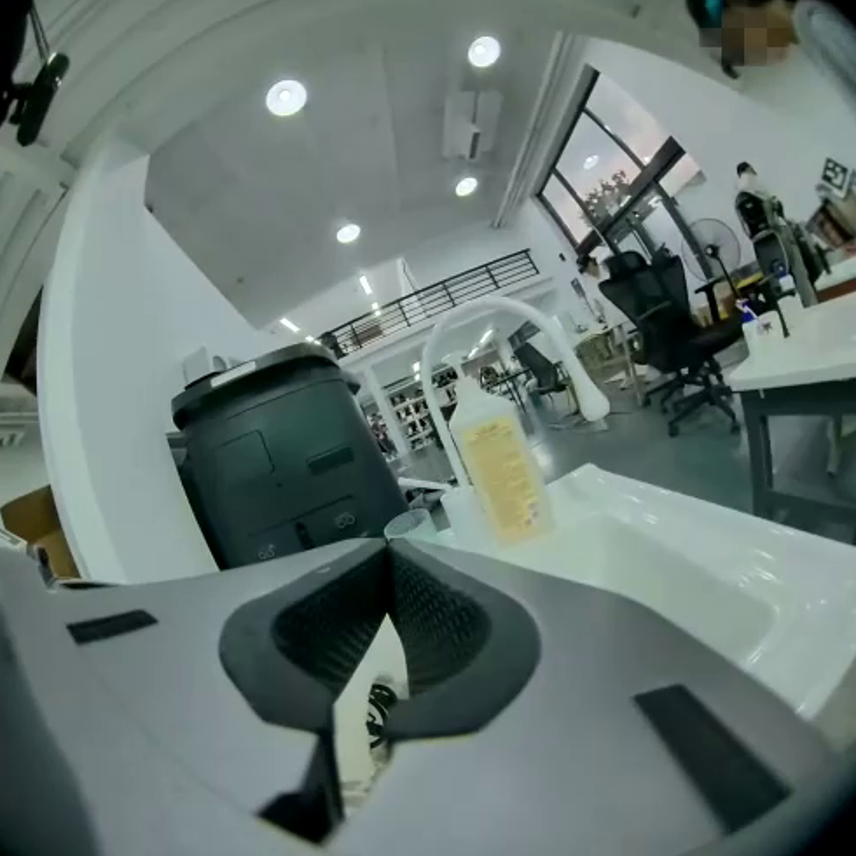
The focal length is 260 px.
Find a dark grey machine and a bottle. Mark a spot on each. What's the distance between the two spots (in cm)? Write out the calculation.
Dark grey machine: at (283, 469), depth ~ 64.3 cm
Bottle: at (486, 427), depth ~ 34.9 cm
Difference in the image plane ~ 43.1 cm
Depth difference = 64.3 - 34.9 = 29.4 cm
Distance = sqrt(difference in the image plane**2 + depth difference**2) = sqrt(43.1**2 + 29.4**2) = 52.2 cm
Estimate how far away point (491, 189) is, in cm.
457.9
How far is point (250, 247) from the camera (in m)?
4.357
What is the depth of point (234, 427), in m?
0.640
